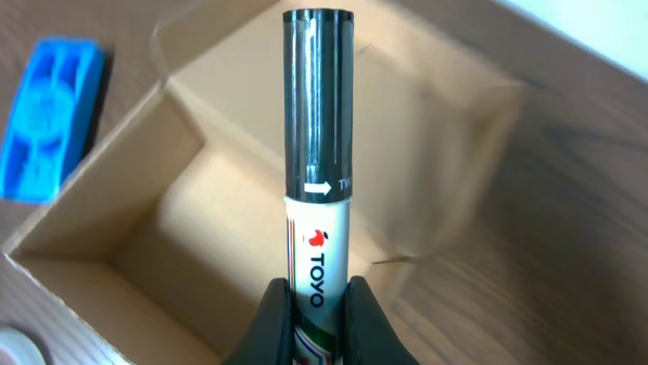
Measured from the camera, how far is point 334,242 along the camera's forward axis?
7.8 centimetres

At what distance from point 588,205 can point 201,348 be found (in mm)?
355

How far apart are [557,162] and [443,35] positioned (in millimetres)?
166

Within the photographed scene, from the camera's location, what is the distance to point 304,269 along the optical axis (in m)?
0.08

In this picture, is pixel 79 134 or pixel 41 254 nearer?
pixel 41 254

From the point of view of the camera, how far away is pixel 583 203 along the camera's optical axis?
0.32 meters

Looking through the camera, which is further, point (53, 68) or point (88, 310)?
point (53, 68)

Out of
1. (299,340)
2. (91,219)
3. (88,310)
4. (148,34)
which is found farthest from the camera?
(148,34)

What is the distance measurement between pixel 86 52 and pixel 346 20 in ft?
1.12

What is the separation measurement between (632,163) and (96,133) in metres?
0.50

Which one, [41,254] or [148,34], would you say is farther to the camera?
[148,34]

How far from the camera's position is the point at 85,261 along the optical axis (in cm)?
26.1

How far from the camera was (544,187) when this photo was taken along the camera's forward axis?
32.6 cm

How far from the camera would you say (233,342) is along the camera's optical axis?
27.8 cm

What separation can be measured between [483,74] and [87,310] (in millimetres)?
294

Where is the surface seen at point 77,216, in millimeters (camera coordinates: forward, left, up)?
(224, 161, -22)

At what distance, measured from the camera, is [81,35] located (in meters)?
0.34

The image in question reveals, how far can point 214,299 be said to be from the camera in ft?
0.94

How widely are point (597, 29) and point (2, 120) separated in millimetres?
580

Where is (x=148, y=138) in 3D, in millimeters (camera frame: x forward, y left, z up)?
(236, 120, 30)

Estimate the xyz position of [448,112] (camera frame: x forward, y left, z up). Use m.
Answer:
(0.262, -0.092, 0.052)

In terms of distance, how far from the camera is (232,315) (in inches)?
11.15

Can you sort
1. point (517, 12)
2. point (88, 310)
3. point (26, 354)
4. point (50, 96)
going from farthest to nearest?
point (517, 12) > point (50, 96) > point (26, 354) > point (88, 310)
